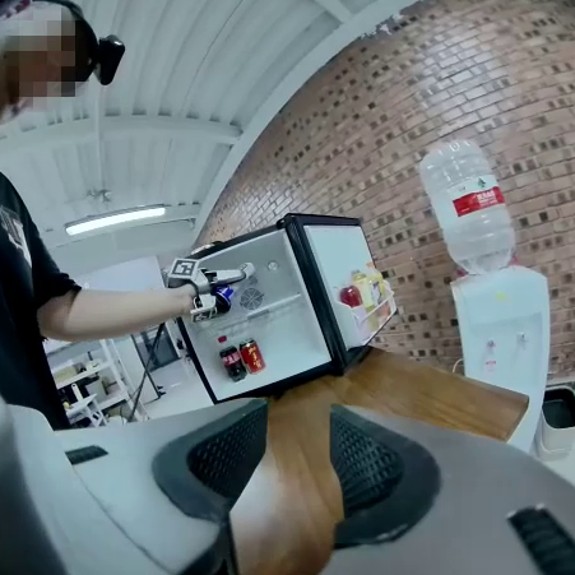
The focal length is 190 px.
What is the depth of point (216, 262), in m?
0.565
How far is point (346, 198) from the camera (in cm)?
112.7
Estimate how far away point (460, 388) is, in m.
0.307
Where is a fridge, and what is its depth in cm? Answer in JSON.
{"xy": [306, 330], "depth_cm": 75.6}
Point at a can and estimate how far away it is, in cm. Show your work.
Pixel: (250, 353)
Edge pixels: (245, 340), (257, 371)
Apparent span = √((257 − 245)² + (371 − 340)²) = 33 px
True span ≈ 11.6 cm
Distance from the camera = focal length × true span / apparent span = 190 × 11.6 / 33 = 66.8 cm
